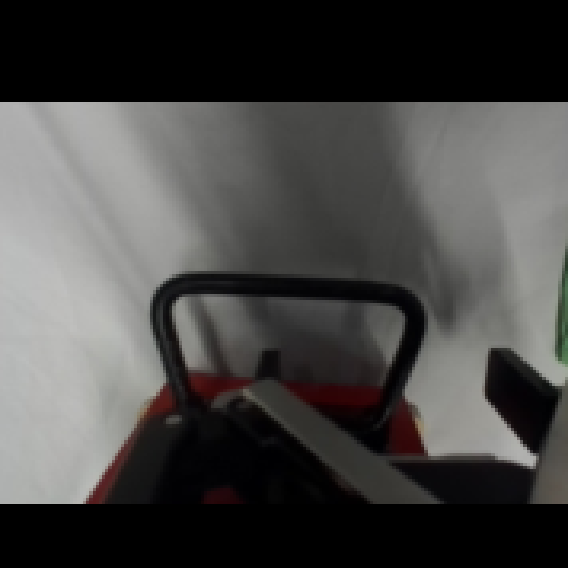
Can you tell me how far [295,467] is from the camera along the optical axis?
8.8 centimetres

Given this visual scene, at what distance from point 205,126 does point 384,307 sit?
0.377ft

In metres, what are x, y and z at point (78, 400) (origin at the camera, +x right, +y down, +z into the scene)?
(-0.112, 0.064, 0.214)

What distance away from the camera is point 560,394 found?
107mm

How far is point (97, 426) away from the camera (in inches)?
8.63

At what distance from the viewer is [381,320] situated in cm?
19.0

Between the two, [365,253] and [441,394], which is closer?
[365,253]

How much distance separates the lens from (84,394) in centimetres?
21.3

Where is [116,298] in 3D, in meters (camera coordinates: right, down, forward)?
(-0.082, 0.007, 0.194)

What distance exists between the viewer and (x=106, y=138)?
0.564 feet

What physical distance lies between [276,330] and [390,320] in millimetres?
58

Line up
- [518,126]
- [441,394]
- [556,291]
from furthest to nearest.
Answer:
[441,394] → [556,291] → [518,126]

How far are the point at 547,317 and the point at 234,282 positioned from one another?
15.8 centimetres

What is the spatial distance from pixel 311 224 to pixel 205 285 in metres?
0.063

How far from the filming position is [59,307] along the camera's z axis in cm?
19.7

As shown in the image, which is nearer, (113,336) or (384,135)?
(384,135)

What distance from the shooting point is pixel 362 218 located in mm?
176
